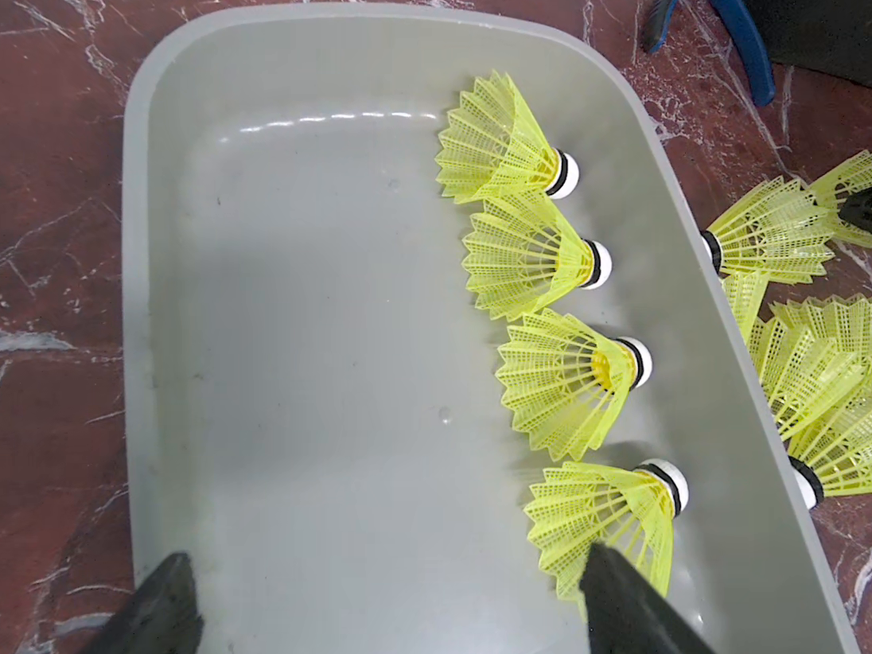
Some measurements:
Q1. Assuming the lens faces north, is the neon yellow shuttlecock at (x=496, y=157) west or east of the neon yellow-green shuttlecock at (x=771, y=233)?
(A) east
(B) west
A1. B

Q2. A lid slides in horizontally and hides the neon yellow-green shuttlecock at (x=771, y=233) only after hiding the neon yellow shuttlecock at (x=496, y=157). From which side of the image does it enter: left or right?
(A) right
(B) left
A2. B

